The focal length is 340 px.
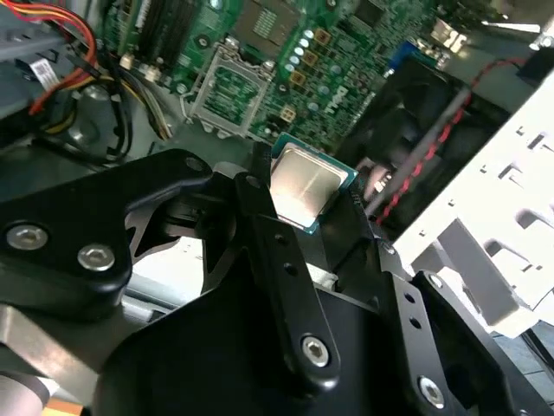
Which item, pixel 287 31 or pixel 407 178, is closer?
pixel 407 178

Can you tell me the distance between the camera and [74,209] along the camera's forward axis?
2.85 inches

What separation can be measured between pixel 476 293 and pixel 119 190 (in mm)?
314

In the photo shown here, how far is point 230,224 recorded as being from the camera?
107mm

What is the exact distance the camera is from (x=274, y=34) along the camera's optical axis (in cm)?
27.4

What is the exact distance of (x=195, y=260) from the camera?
21.6cm

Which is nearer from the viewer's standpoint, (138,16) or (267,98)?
(138,16)

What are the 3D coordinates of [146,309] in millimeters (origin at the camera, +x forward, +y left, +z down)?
(225, 86, 69)

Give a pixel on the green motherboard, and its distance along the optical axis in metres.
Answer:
[346, 61], 0.287 metres

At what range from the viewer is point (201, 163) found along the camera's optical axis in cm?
11.0

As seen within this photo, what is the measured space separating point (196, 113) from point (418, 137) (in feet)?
0.584

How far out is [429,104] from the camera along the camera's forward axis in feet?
0.647

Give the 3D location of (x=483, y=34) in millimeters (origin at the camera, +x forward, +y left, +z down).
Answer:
(226, -138, -115)

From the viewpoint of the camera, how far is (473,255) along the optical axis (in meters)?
0.324

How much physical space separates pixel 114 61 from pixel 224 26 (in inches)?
3.74

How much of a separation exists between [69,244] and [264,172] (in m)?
0.074

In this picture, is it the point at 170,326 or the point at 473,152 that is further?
the point at 473,152

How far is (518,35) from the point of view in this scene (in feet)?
0.642
